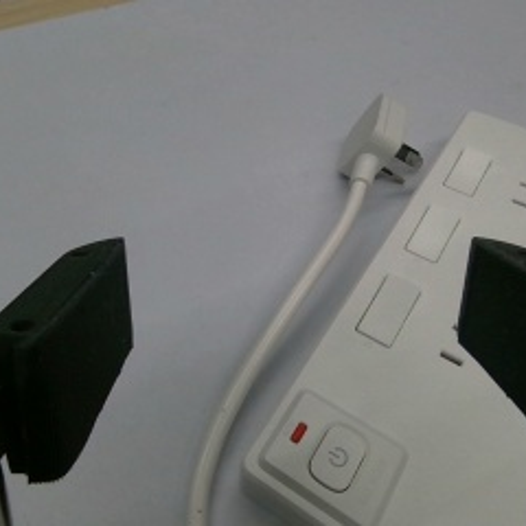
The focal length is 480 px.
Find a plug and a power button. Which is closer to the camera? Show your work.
Plug: pixel (375, 136), depth ≈ 22.4 cm
Power button: pixel (338, 459), depth ≈ 14.4 cm
Compare the depths: 14.4 < 22.4
Closer to the camera: power button
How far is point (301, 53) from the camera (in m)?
0.33
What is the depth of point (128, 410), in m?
0.18
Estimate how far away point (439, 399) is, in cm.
15.7
